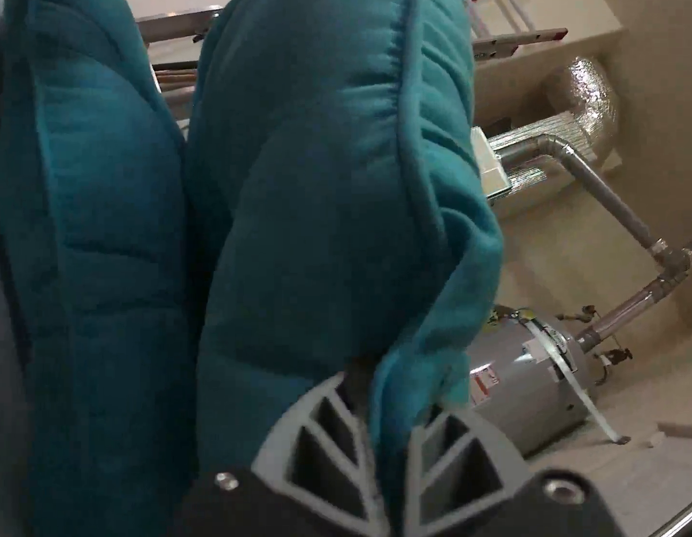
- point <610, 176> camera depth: 2.86 metres
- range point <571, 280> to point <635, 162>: 0.83 metres
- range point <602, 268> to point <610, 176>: 0.63 metres
